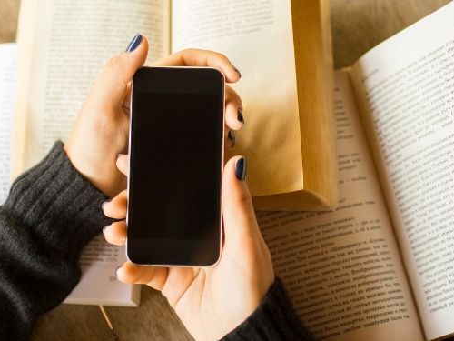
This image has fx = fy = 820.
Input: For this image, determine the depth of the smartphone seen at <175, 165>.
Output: Around 51.0 cm.
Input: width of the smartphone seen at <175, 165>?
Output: 5.6 cm, roughly.
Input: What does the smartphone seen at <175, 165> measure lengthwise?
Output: Maybe 12.3 cm.
